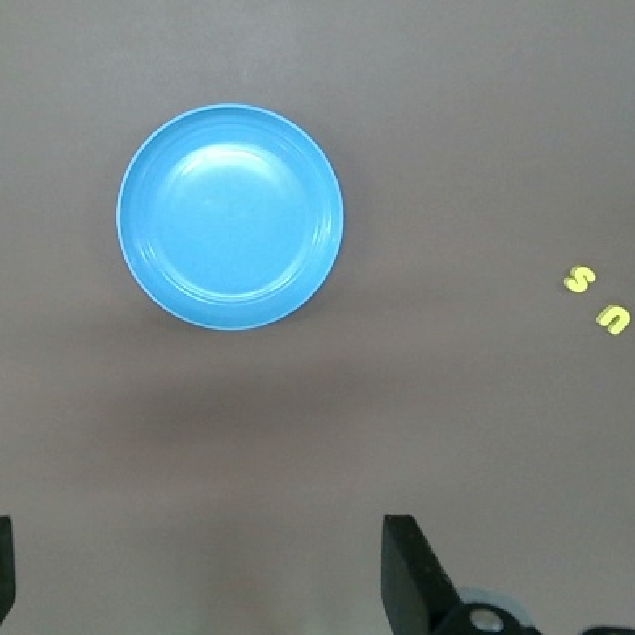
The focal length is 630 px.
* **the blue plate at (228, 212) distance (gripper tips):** 16.6 in
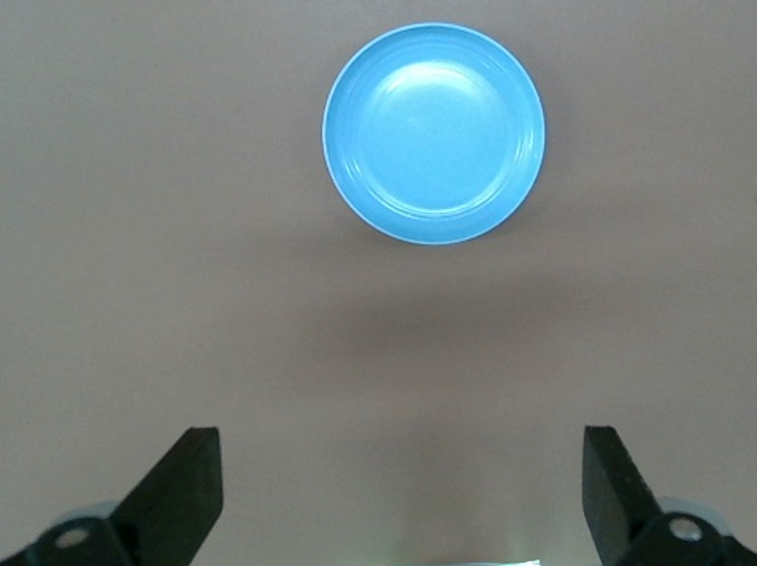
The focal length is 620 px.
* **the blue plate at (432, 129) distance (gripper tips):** 16.6 in
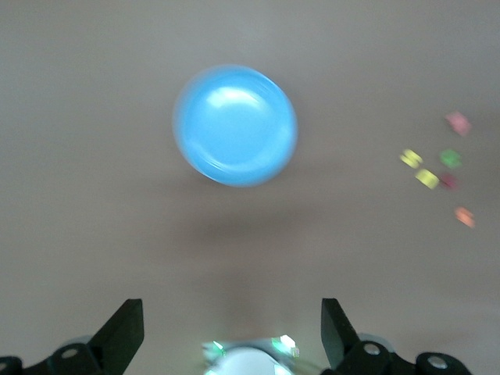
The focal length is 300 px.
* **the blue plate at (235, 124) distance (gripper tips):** 16.0 in
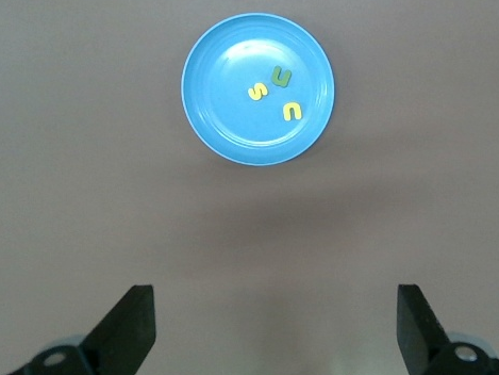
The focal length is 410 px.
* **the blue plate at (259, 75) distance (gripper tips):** 16.2 in
